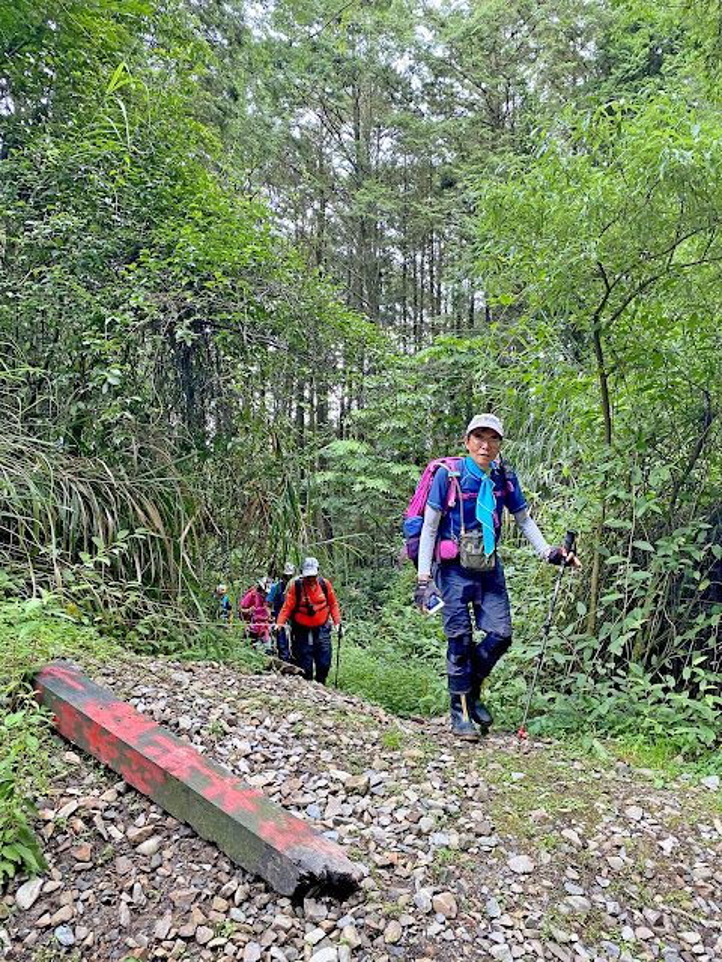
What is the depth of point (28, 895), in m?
2.100
